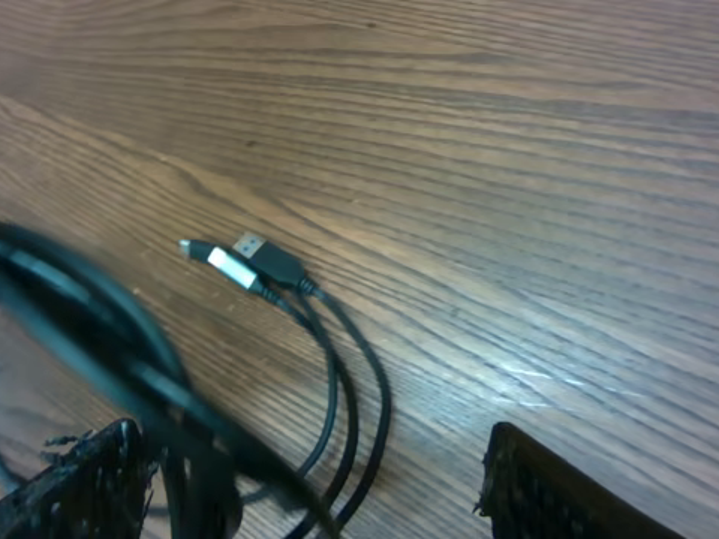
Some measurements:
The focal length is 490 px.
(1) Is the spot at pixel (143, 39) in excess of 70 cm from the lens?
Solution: no
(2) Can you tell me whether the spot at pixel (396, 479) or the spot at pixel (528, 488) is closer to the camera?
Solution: the spot at pixel (528, 488)
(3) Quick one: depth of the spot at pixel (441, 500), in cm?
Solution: ~21 cm
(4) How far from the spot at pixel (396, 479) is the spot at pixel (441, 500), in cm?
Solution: ~2 cm
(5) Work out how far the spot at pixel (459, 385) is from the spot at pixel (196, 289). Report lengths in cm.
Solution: ~15 cm
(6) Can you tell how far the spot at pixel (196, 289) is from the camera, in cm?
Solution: ~27 cm
